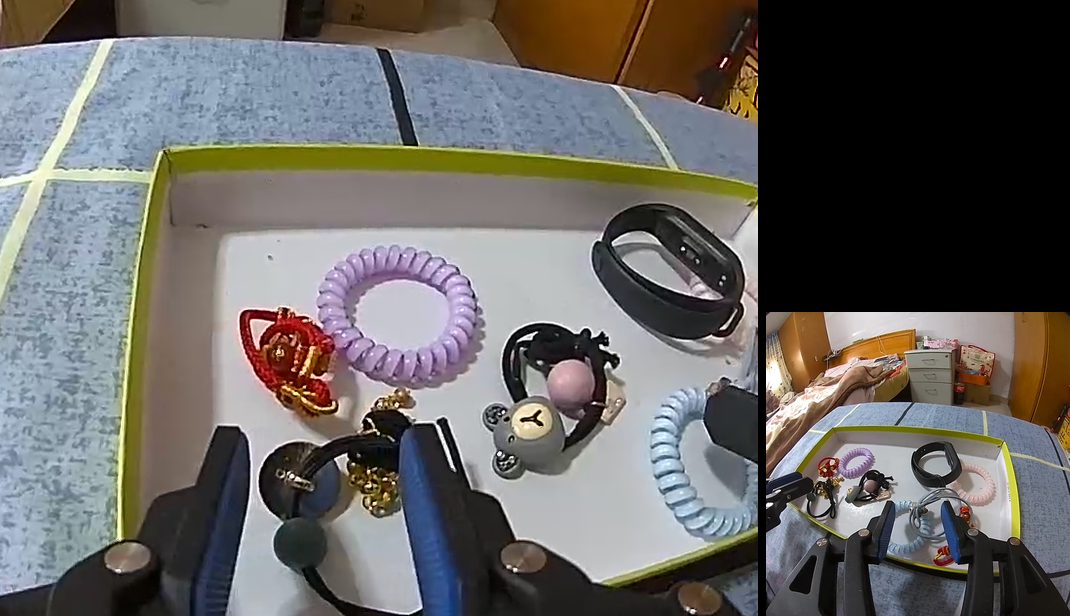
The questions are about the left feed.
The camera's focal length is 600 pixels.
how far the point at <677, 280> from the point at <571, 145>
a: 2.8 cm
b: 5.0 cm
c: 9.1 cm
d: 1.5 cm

c

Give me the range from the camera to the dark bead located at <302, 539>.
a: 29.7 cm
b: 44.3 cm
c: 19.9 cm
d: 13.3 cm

d

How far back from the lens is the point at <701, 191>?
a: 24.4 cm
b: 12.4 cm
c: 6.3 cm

a

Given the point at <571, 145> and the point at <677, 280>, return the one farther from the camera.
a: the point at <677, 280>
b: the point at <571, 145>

b

